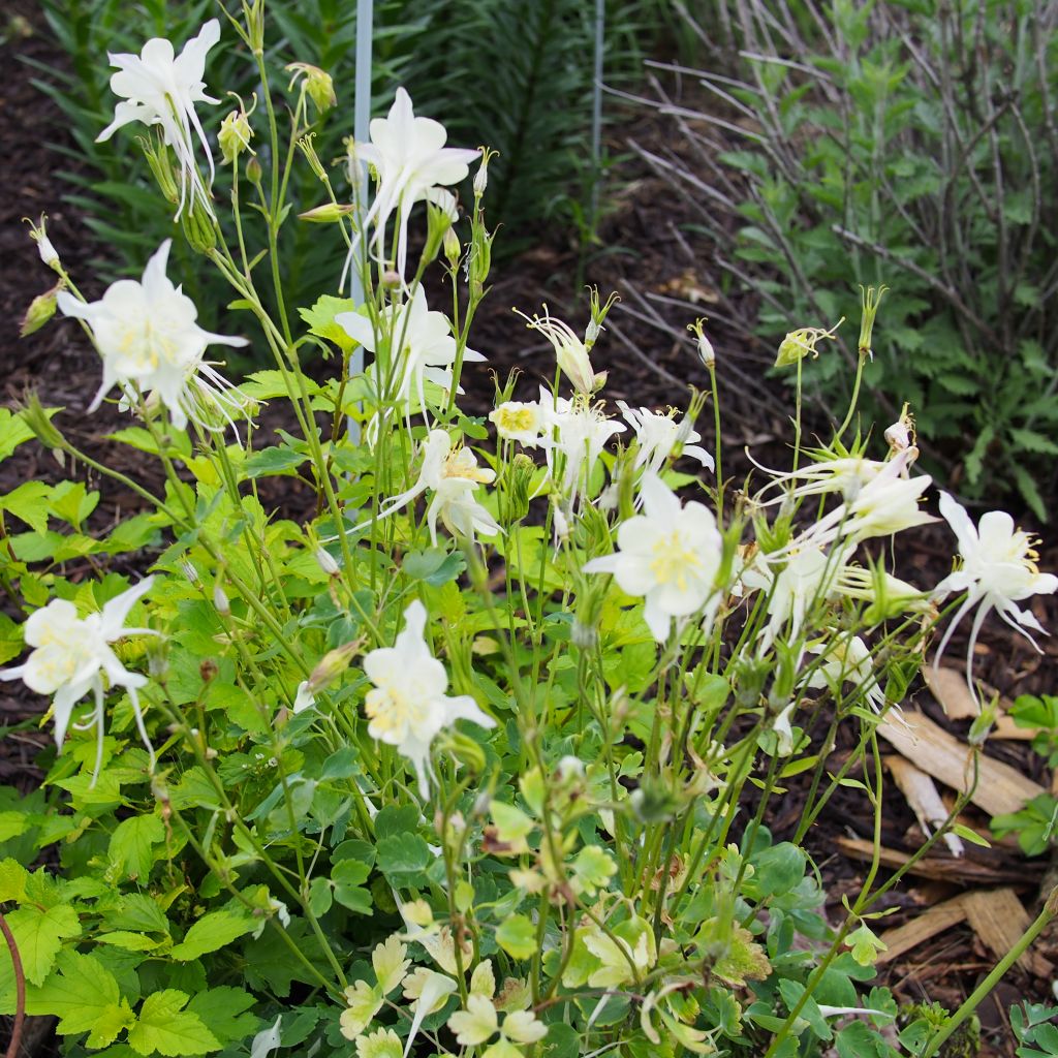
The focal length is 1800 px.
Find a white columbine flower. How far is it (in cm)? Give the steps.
Position in the image: (412, 695)
Edges: (404, 611), (428, 795)
Apparent size = √((428 - 404)² + (795 - 611)²) = 186 px
True size ≈ 6.7 cm
Depth = focal length · true size / apparent size = 1800 · 6.7 / 186 = 64.8 cm
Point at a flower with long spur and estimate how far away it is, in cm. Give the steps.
Position in the image: (168, 100)
Edges: (153, 37), (211, 215)
Apparent size = √((211 - 153)² + (215 - 37)²) = 187 px
True size ≈ 7.9 cm
Depth = focal length · true size / apparent size = 1800 · 7.9 / 187 = 76.0 cm
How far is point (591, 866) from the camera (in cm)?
66.9
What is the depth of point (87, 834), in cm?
92.6
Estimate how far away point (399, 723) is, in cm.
65.2
